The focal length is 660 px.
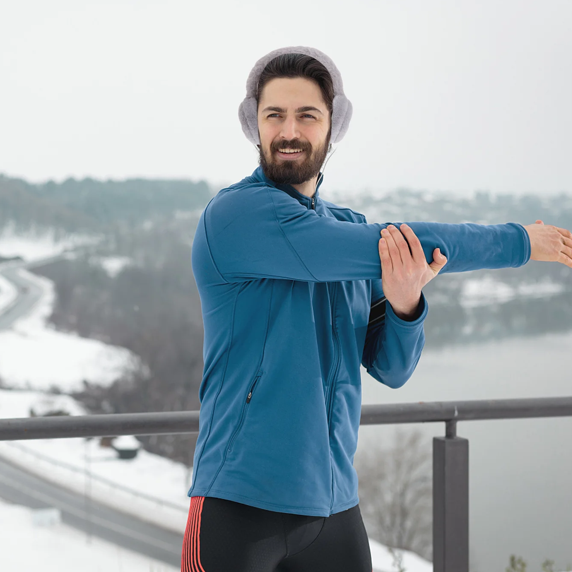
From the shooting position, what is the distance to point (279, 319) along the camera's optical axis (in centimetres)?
92

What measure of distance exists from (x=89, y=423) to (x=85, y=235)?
2855cm

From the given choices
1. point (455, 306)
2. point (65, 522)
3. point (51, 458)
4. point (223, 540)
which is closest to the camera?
point (223, 540)

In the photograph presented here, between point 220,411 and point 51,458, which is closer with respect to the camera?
point 220,411

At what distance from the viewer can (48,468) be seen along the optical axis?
1644 cm

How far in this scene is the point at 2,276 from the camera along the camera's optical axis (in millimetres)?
25578

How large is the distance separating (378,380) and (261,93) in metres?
0.51

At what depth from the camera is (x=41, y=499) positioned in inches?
587

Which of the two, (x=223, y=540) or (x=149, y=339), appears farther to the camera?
(x=149, y=339)

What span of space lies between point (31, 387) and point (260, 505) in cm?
2730

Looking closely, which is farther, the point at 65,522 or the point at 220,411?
the point at 65,522

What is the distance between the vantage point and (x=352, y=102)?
1063 millimetres

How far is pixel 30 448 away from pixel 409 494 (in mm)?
10526

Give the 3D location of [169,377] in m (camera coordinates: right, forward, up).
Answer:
(-4.67, 26.35, -3.67)

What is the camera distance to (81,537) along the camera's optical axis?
50.6 ft

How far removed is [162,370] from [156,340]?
1.21 metres

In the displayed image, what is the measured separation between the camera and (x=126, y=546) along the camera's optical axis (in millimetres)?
14087

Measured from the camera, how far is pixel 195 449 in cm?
101

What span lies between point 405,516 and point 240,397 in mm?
18623

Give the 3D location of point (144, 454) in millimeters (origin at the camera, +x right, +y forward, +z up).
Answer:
(-4811, 22484, -5730)

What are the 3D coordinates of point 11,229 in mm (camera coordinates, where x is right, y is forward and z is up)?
(-11781, 28277, 2418)

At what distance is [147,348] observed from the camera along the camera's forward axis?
2667 cm

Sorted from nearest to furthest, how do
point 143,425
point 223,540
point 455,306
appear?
point 223,540
point 143,425
point 455,306
